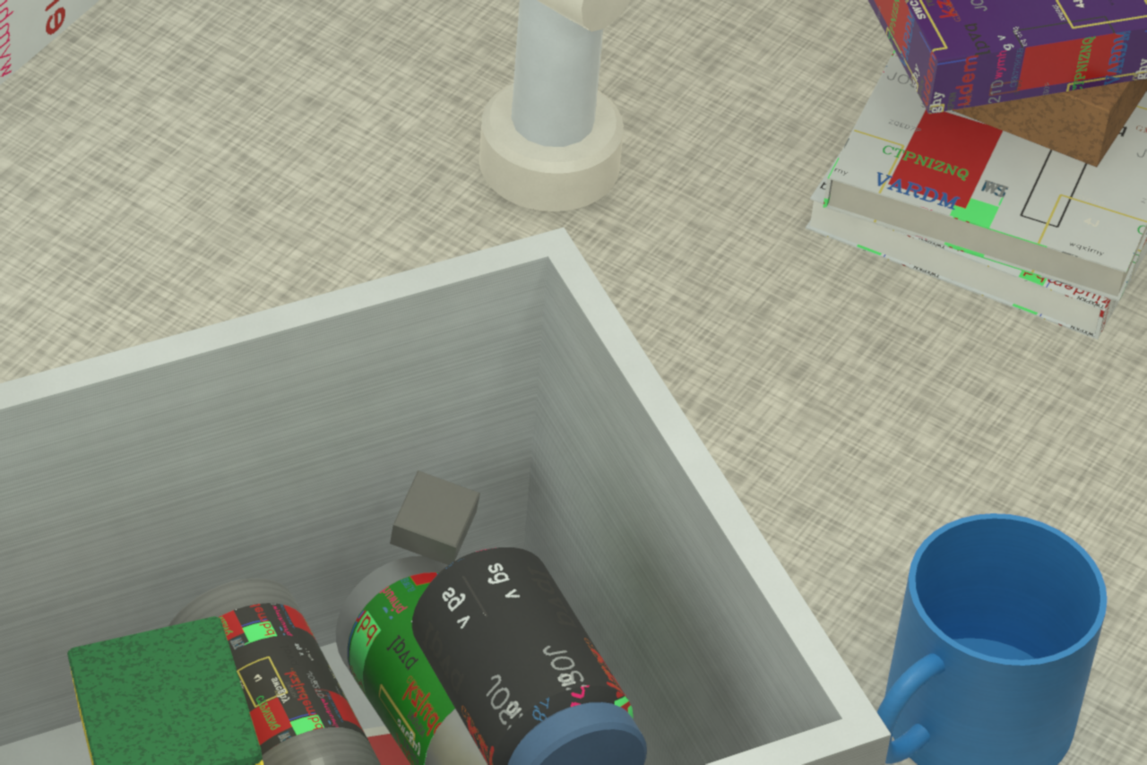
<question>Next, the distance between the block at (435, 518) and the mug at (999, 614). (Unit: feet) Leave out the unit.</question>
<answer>0.9</answer>
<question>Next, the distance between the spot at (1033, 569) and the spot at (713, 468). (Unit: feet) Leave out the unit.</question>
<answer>0.8</answer>
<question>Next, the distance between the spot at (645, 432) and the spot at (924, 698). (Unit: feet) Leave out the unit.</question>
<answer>0.7</answer>
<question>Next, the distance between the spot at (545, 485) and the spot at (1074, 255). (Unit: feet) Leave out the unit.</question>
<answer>1.1</answer>
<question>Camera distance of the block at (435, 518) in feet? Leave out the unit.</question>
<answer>5.4</answer>
